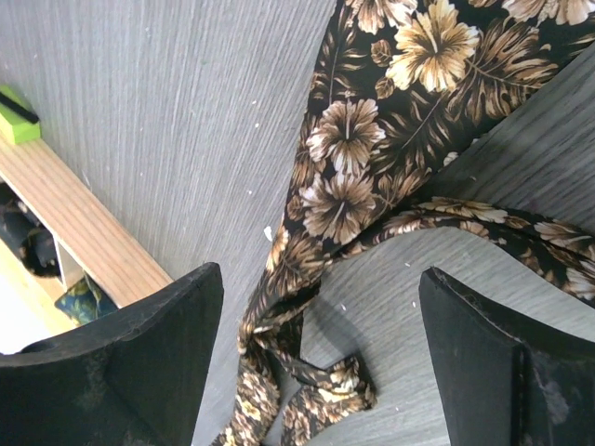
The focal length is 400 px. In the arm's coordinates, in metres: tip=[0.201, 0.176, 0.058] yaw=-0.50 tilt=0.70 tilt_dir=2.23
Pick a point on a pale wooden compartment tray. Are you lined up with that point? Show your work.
Pale wooden compartment tray: pixel (99, 251)
Where the gripper would land, going straight down: (342, 258)
Error right in the picture ≈ -0.260 m
Error up in the picture ≈ -0.122 m
Picture right, in the arm's axes = (cos(yaw), sin(yaw)) = (cos(-0.50), sin(-0.50)) = (0.878, -0.479)
Picture up, in the arm's axes = (-sin(yaw), cos(yaw)) = (0.479, 0.878)
Move = error right × picture right + error up × picture up = -0.260 × (0.878, -0.479) + (-0.122) × (0.479, 0.878) = (-0.287, 0.017) m
Goal = tip + move = (0.201, 0.176) + (-0.287, 0.017) = (-0.086, 0.193) m
Length of the move = √((-0.287)² + 0.017²) = 0.288 m
Lined up (within 0.02 m)? 0.288 ≥ 0.02, so no
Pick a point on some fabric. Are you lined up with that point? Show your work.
Fabric: pixel (85, 304)
Where the gripper would land, going straight down: (342, 258)
Error right in the picture ≈ -0.241 m
Error up in the picture ≈ -0.150 m
Picture right, in the arm's axes = (cos(yaw), sin(yaw)) = (cos(-0.50), sin(-0.50)) = (0.878, -0.479)
Picture up, in the arm's axes = (-sin(yaw), cos(yaw)) = (0.479, 0.878)
Move = error right × picture right + error up × picture up = -0.241 × (0.878, -0.479) + (-0.150) × (0.479, 0.878) = (-0.283, -0.016) m
Goal = tip + move = (0.201, 0.176) + (-0.283, -0.016) = (-0.082, 0.160) m
Length of the move = √((-0.283)² + (-0.016)²) = 0.283 m
Lined up (within 0.02 m)? 0.283 ≥ 0.02, so no
